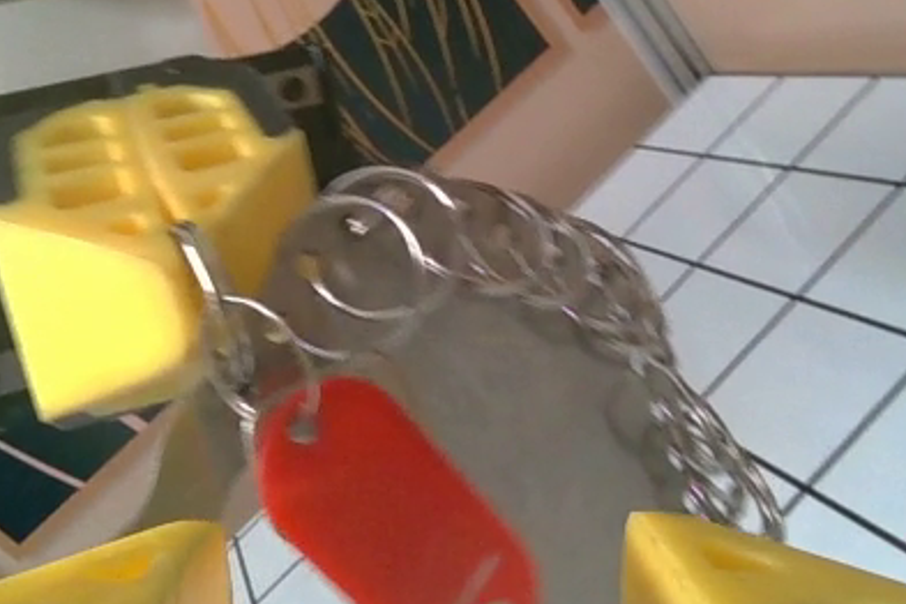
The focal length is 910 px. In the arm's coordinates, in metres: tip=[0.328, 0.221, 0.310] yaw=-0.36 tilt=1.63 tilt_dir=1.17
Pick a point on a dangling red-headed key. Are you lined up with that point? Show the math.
Dangling red-headed key: pixel (363, 494)
Where the gripper would land if lowered straight down: below the picture
Gap right in the picture: about -0.012 m
Gap up in the picture: about 0.022 m
Picture right, in the arm's axes = (cos(yaw), sin(yaw)) = (cos(-0.36), sin(-0.36)) = (0.936, -0.352)
Picture up, in the arm's axes = (-sin(yaw), cos(yaw)) = (0.352, 0.936)
Move = gap right * picture right + gap up * picture up = -0.012 * (0.936, -0.352) + 0.022 * (0.352, 0.936) = (-0.003, 0.025) m
Target = tip + move = (0.328, 0.221) + (-0.003, 0.025) = (0.325, 0.246) m
Length of the move = sqrt((-0.003)^2 + 0.025^2) = 0.025 m
Lined up (within 0.02 m)? 0.025 >= 0.02, so no
